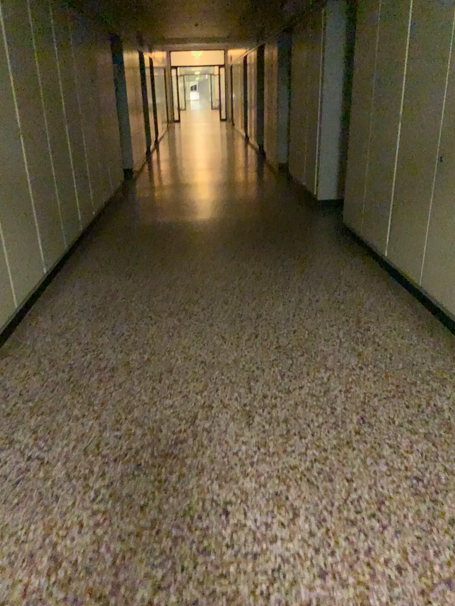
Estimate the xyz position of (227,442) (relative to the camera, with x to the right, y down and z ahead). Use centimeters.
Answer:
(0, 62, 213)

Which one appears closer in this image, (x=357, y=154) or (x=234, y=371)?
(x=234, y=371)

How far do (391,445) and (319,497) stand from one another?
1.43ft

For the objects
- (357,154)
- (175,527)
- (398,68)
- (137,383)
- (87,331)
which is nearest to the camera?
(175,527)

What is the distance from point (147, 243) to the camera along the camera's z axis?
193 inches

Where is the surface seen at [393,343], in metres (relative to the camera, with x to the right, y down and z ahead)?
(0.96, 0.27, 2.89)

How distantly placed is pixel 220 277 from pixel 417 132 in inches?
68.4

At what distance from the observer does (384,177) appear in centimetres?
377

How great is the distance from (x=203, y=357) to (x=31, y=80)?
238cm

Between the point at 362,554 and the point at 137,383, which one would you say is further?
the point at 137,383

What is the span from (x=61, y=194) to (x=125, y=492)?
9.76 ft

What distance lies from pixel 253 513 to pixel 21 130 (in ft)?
9.20

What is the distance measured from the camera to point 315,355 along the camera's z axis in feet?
9.20

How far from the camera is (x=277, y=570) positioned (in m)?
1.55

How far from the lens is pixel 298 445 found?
2.10 metres

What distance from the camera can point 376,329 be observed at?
3061 mm

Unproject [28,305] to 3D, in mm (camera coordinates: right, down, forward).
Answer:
(-1363, 62, 3465)

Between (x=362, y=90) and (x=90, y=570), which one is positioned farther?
(x=362, y=90)

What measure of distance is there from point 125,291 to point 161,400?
1.50 meters

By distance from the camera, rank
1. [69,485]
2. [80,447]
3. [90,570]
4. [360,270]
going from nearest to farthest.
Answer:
[90,570]
[69,485]
[80,447]
[360,270]

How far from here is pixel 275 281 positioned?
12.7ft

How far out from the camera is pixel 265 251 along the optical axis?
4.59 meters

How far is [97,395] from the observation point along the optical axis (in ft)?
8.18
